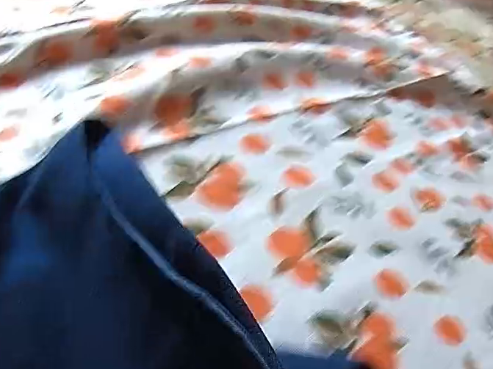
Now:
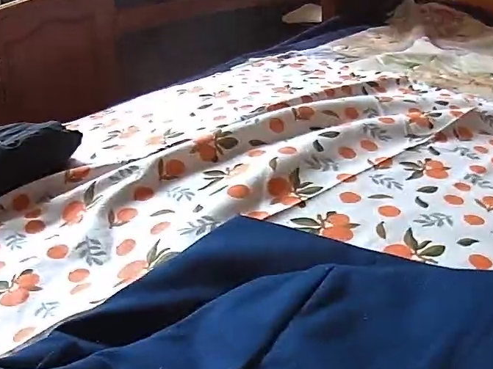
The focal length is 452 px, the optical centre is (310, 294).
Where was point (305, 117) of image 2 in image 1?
[243, 22]
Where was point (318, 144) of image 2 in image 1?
[242, 63]
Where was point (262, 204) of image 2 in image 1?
[139, 129]
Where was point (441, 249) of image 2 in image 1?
[349, 251]
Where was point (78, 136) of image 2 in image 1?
out of view
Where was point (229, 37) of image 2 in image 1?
out of view
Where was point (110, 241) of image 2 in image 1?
out of view
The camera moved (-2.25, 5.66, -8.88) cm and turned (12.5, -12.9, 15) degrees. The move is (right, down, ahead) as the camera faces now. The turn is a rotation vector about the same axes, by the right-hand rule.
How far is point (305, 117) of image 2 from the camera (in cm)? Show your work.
Match in image 1: (243, 22)
Lens distortion: too large to triangulate
Estimated depth ≈ 52.1 cm
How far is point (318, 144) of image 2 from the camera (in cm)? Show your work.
Match in image 1: (242, 63)
Lens distortion: too large to triangulate
Estimated depth ≈ 46.6 cm
